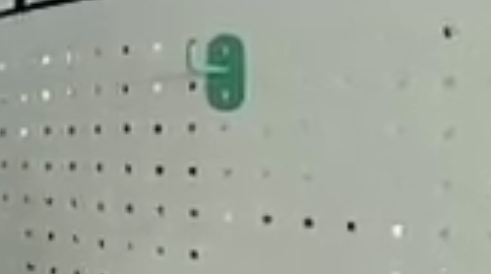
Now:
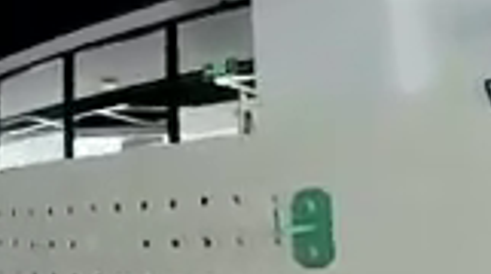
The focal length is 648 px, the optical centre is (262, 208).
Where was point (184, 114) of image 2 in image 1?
hidden
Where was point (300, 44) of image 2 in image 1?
out of view
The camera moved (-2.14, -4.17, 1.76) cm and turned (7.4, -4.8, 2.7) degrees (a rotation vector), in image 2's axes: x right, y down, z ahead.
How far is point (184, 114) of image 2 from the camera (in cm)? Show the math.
In image 1: hidden, so can't triangulate
Depth by eye ≈ 430.4 cm
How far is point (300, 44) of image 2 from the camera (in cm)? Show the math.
In image 1: out of view, so can't triangulate
Depth by eye ≈ 297.8 cm
